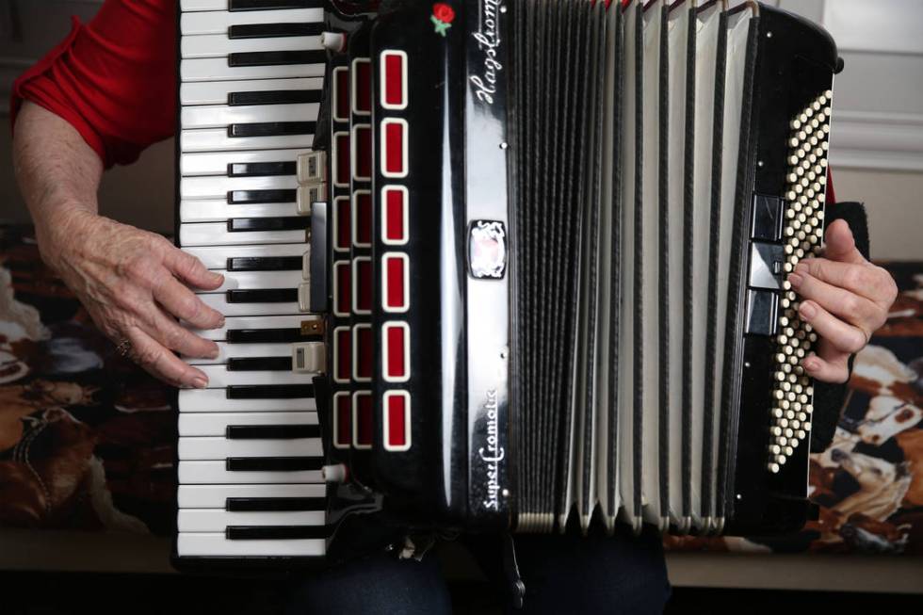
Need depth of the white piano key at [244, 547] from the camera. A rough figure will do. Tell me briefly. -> 42 inches.
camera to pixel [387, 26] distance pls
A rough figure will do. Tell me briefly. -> Estimated at 37 inches.
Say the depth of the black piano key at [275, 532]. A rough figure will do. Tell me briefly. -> Depth: 42 inches.
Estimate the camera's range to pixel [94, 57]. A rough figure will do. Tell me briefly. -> Depth: 46 inches.
